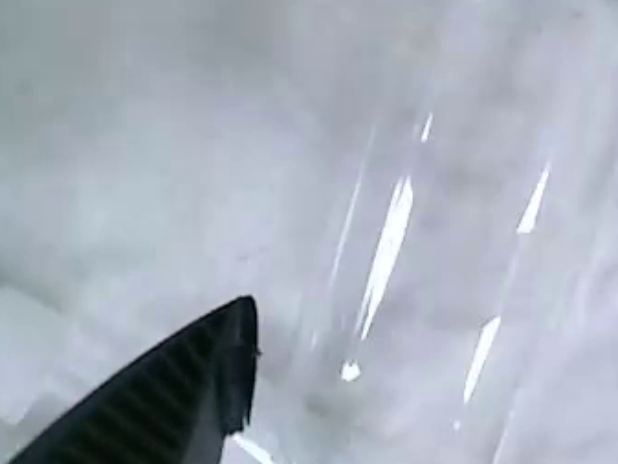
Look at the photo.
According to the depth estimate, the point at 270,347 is 17.2 centimeters from the camera.
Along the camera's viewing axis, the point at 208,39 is 15.2 centimeters out.
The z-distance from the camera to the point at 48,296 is 16.7 centimeters.
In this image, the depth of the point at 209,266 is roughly 16.5 centimeters.
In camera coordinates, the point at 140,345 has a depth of 17.1 centimeters.
